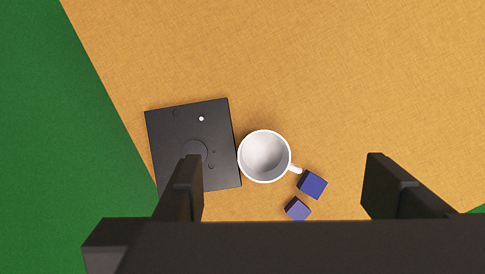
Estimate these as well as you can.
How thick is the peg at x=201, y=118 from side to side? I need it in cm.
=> 0.7
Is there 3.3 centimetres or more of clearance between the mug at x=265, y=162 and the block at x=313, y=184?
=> No.
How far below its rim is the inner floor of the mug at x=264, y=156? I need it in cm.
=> 8.3
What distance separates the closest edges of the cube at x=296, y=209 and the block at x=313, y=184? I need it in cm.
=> 1.6
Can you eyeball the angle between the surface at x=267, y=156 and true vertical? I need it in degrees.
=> 90
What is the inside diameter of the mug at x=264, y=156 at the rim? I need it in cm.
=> 7.5
